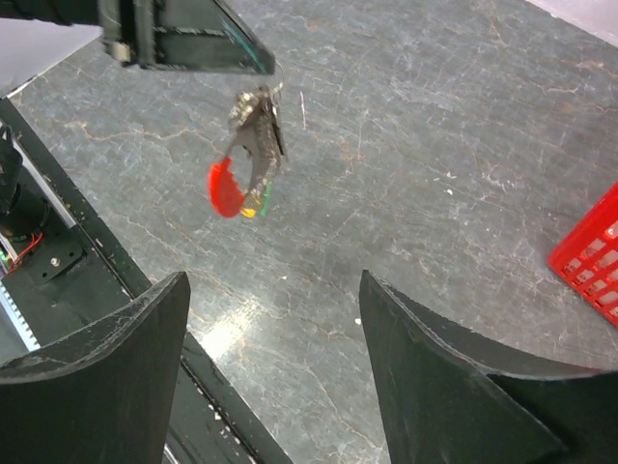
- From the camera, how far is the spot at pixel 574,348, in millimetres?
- about 457 mm
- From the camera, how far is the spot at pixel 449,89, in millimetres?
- about 605 mm
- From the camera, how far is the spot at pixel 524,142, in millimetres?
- about 564 mm
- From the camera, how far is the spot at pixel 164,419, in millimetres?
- about 116 mm
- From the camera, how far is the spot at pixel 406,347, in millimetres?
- about 98 mm
